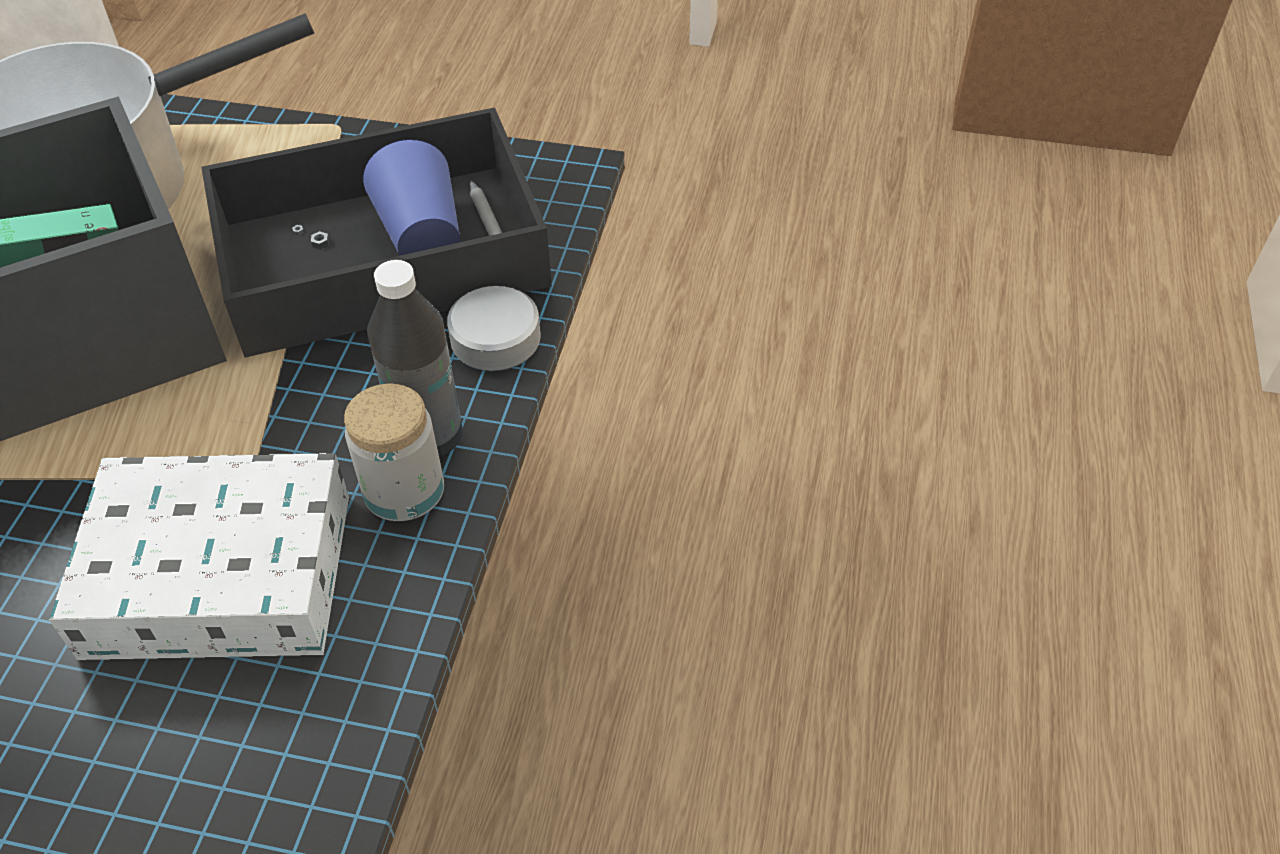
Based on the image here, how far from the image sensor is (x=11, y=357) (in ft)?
3.469

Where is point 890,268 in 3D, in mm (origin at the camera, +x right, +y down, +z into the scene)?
(467, -295, 2328)

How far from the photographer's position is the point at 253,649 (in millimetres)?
965

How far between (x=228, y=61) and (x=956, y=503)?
1.259 metres

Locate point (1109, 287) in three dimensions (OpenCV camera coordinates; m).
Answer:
(0.861, -0.256, 2.291)

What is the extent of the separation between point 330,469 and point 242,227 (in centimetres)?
39.8

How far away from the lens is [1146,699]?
1757 mm

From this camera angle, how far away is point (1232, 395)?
2120 millimetres

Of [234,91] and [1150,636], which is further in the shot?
[234,91]

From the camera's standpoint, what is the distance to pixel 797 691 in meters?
1.770

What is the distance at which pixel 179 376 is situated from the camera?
1158 millimetres

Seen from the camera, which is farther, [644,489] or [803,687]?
[644,489]

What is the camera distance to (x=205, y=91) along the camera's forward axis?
270.5 cm

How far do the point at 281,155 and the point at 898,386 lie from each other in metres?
1.213

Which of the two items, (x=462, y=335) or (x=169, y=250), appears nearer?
(x=169, y=250)

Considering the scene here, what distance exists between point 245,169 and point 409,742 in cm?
63.0

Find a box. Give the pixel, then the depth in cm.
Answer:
(204, 558), 95.9 cm

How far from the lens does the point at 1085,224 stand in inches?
94.61

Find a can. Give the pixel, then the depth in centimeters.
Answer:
[494,328], 115.2 centimeters
